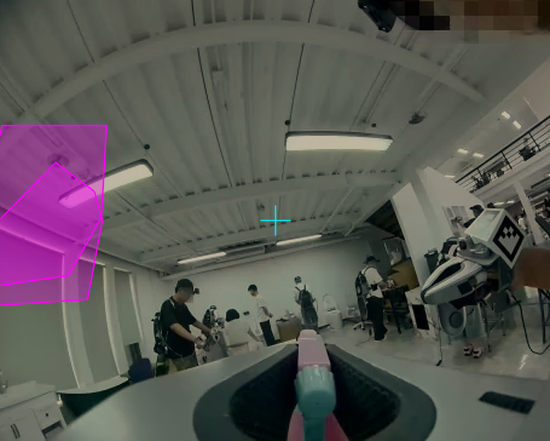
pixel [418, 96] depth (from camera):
1.55 meters.
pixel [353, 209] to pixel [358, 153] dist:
2.38 meters.
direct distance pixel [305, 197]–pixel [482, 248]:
3.42 meters.
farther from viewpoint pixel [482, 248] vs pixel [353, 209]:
Pixel [353, 209].
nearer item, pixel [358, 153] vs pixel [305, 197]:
Pixel [358, 153].
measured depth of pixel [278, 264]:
5.21 meters.
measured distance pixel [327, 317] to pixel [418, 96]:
5.25 meters.
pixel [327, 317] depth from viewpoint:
4.58 meters.
